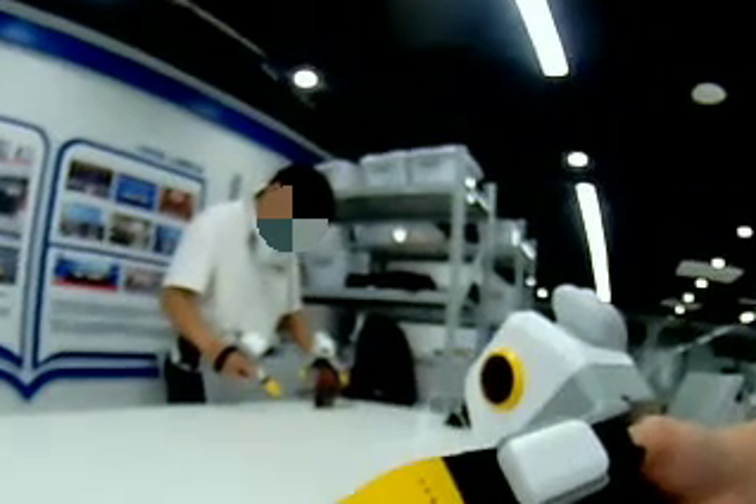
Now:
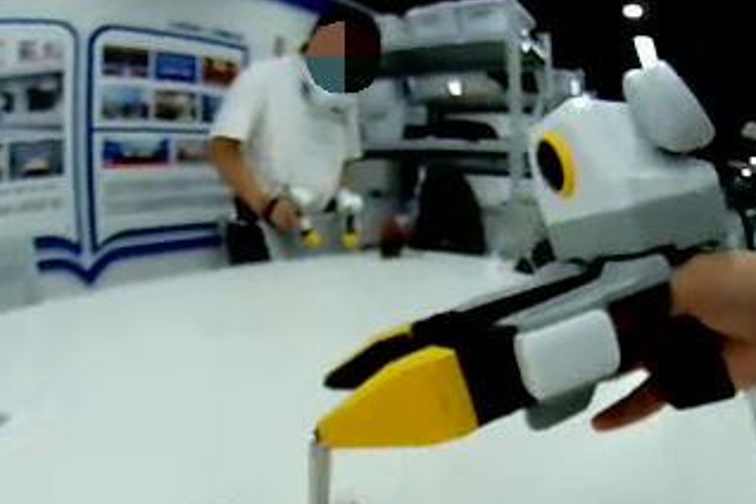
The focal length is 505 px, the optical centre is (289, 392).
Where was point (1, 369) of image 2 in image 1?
out of view
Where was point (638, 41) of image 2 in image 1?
[580, 188]
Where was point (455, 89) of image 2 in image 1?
[399, 237]
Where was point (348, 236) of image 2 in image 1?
[283, 382]
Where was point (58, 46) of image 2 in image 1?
[29, 151]
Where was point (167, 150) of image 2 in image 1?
[116, 276]
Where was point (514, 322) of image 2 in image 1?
moved
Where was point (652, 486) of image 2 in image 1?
out of view
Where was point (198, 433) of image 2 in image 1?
out of view
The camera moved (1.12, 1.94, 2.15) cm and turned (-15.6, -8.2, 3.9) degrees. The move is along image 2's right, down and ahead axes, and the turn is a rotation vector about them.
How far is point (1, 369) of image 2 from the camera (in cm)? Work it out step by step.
In image 1: out of view, so can't triangulate
Depth by eye ≈ 57.1 cm
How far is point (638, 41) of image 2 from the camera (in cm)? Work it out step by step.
In image 1: (580, 188)
Lens distortion: too large to triangulate
Depth by eye ≈ 284.5 cm
